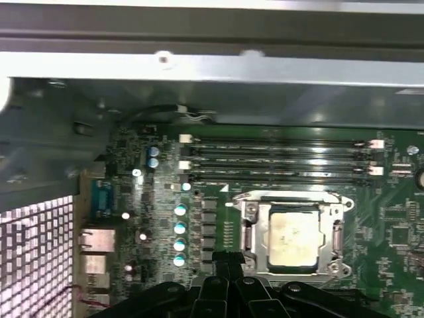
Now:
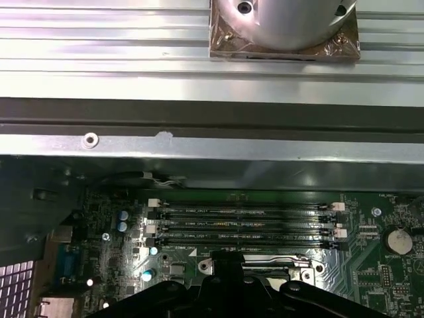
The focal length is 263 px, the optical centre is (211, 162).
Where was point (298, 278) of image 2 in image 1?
[327, 213]
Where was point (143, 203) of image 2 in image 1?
[172, 139]
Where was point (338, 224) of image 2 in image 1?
[371, 162]
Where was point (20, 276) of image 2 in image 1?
[64, 209]
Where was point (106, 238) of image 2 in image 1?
[137, 174]
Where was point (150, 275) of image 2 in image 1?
[183, 210]
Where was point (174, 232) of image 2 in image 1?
[206, 168]
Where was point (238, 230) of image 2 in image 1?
[270, 167]
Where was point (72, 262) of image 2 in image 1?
[106, 196]
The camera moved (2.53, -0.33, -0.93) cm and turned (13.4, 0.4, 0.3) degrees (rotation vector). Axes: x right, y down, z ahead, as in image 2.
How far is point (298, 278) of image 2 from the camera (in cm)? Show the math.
Match in image 1: (327, 213)
Lens distortion: small
With the camera's turn undone = (327, 213) rotated by (-13.4, -0.4, -0.3) degrees = (334, 280)
Shift in x = 334 - 298 = 36 px
Pixels from centre = 334 - 211 = 123 px
Depth = (focal length * move right - pixels from centre * move ahead) / shift = (263 * 2.53 - 123 * (-0.93)) / 36 = (665.39 - (-114.39)) / 36 = 779.78 / 36 = 21.7 cm
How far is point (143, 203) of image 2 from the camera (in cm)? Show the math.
Match in image 1: (172, 139)
Lens distortion: small
With the camera's turn undone = (172, 139) rotated by (-13.4, -0.4, -0.3) degrees = (170, 201)
Shift in x = 170 - 143 = 27 px
Pixels from centre = 170 - 211 = -41 px
Depth = (focal length * move right - pixels from centre * move ahead) / shift = (263 * 2.53 - (-41) * (-0.93)) / 27 = (665.39 - 38.13) / 27 = 627.26 / 27 = 23.2 cm
